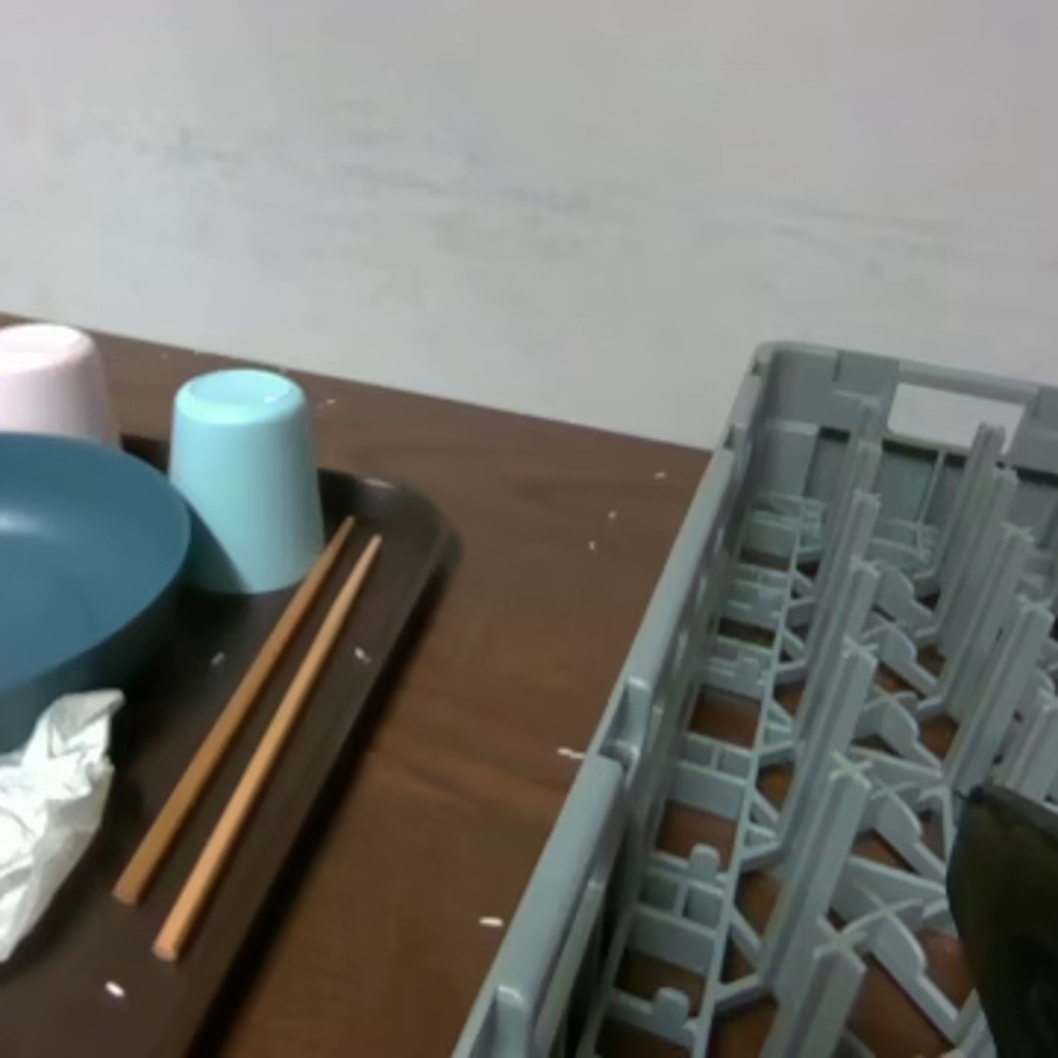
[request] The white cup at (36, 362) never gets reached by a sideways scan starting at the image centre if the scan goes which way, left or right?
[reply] right
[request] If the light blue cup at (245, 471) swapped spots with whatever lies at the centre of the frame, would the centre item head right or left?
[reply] left
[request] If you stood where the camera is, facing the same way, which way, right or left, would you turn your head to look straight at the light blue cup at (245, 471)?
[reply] left
